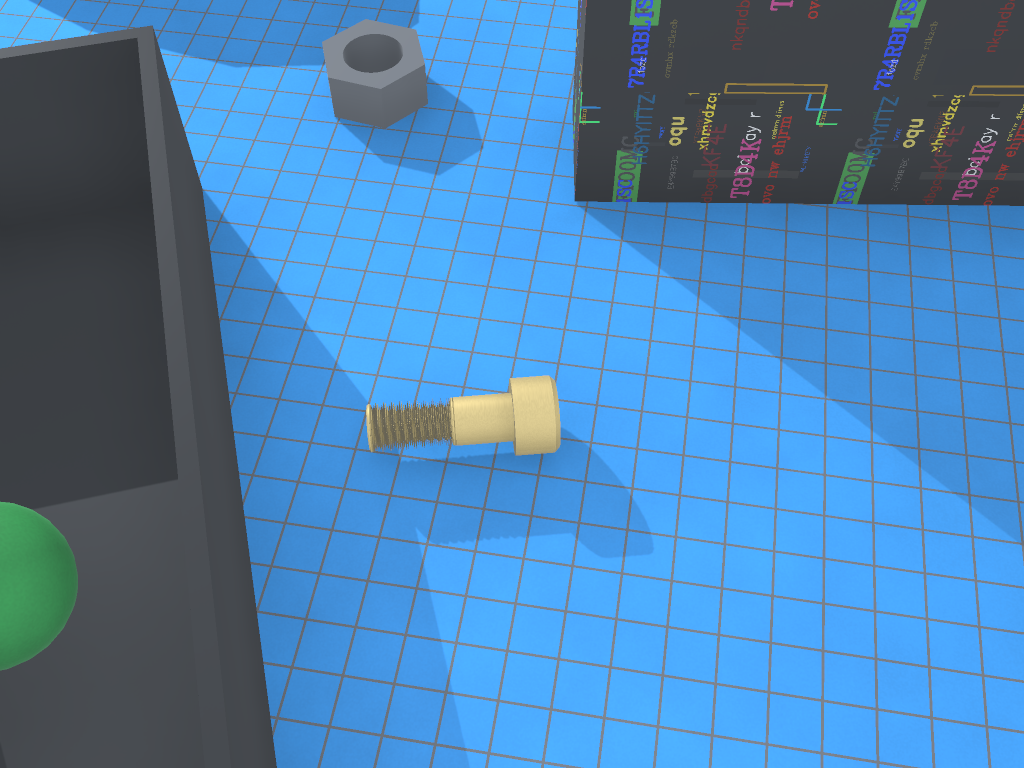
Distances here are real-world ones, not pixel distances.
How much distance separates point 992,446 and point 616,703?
0.503ft

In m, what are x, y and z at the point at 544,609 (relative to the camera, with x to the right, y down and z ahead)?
(0.010, 0.067, 0.341)

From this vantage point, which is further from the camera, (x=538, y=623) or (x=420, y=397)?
(x=420, y=397)

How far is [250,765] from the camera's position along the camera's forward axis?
0.267m

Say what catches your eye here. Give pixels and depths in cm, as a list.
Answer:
- bolt (476, 419): 35.8 cm

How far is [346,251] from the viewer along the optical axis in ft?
1.394

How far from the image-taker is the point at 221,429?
34.5cm

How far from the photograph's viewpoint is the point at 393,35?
0.466 meters

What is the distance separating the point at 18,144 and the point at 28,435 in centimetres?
10.5

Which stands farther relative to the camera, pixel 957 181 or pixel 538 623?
pixel 957 181

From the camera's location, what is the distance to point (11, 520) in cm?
28.3

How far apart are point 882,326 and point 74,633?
28.2 centimetres

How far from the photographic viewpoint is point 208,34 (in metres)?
0.499

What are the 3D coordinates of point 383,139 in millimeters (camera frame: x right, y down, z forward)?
(-51, -98, 460)

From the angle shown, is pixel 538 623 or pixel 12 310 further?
pixel 12 310

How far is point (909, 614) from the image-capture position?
0.340 metres

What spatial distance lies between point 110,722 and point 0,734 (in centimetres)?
3.0

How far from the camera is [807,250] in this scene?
16.72 inches
